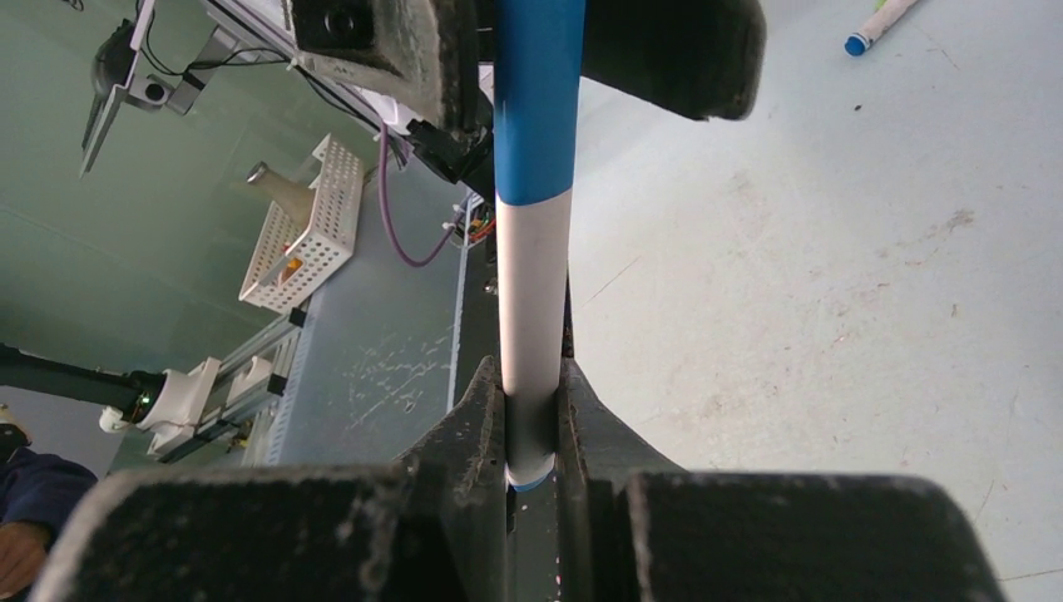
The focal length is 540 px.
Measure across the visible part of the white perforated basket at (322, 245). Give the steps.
Physical size: about 32.9 cm
Edges: (281, 313), (340, 145)
Size in the image = sqrt((340 - 281)^2 + (313 - 145)^2) = 178 px
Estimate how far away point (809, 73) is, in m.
0.415
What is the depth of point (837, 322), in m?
0.314
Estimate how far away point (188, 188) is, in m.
1.450
